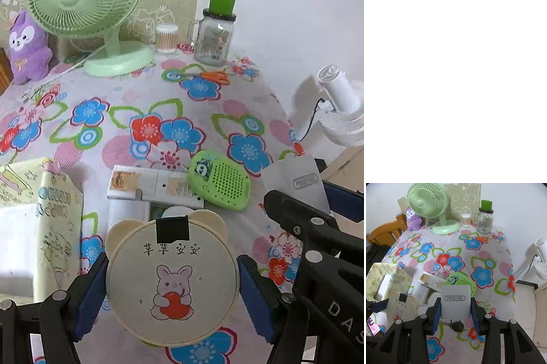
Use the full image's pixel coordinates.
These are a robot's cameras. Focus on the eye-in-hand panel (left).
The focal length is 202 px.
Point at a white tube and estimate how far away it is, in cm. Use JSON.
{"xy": [126, 210], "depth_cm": 21.9}
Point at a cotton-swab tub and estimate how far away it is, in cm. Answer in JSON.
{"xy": [166, 39], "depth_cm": 37.0}
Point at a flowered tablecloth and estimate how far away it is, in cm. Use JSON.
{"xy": [137, 104], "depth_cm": 32.8}
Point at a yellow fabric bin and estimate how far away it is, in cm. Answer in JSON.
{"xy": [6, 222], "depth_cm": 22.8}
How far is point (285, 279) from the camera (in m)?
0.228
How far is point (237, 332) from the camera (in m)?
0.202
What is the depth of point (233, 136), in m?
0.310
